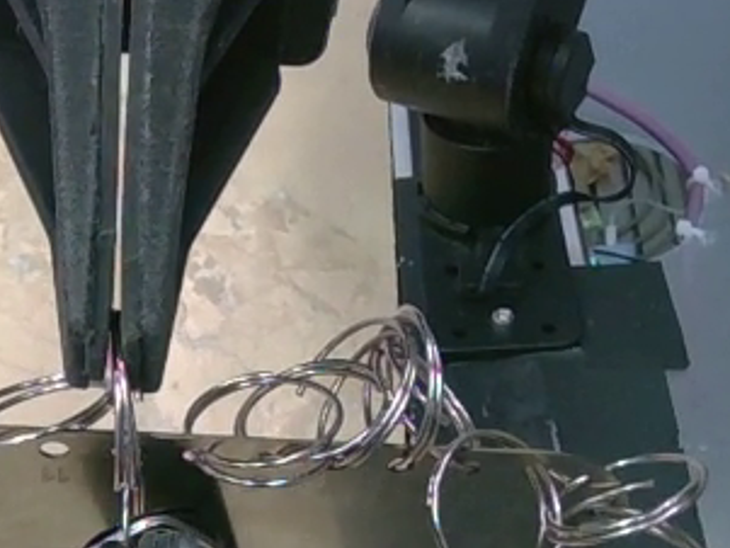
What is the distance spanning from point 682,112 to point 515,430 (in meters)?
0.23

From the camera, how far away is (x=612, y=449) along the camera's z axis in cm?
45.3

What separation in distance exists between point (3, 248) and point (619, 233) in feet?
1.07

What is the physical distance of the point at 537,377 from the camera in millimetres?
483

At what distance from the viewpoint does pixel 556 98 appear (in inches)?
17.86

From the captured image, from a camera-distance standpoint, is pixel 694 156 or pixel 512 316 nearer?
pixel 512 316

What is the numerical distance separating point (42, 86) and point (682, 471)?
1.165 ft

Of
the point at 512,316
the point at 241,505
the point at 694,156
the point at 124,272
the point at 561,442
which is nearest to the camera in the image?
the point at 124,272

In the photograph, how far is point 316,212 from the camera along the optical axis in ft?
1.89

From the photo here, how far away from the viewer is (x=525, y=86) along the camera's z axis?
1.473ft

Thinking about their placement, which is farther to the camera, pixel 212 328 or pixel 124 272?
pixel 212 328

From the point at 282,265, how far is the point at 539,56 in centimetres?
17.3

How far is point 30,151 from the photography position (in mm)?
151

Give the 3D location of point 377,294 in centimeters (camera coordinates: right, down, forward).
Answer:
(0.4, 1.1, 53.1)

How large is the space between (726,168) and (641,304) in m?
0.11

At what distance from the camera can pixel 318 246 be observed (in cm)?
55.8

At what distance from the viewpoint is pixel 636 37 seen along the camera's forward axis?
65.4cm

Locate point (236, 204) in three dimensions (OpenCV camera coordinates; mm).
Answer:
(-73, -38, 584)

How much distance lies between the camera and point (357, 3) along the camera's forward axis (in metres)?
0.71

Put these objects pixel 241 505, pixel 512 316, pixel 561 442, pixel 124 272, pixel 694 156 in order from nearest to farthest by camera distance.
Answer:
pixel 124 272 < pixel 241 505 < pixel 561 442 < pixel 512 316 < pixel 694 156

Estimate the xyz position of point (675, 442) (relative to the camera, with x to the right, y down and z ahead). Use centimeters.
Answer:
(12.8, 7.2, 45.5)

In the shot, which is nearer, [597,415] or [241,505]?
[241,505]

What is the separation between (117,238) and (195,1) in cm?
3.1
